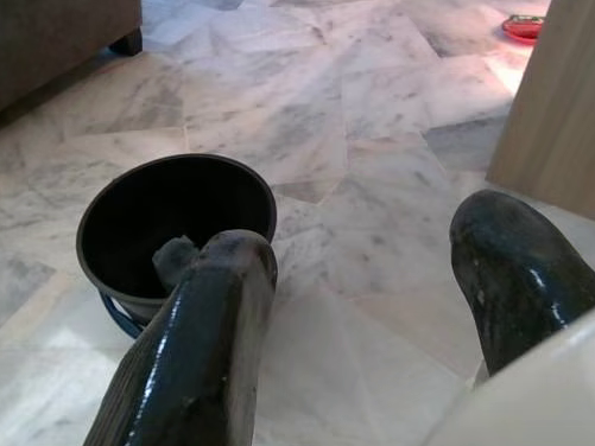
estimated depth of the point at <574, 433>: 10.1 cm.
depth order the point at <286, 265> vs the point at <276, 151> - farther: The point at <276, 151>.
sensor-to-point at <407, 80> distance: 135.9 cm.
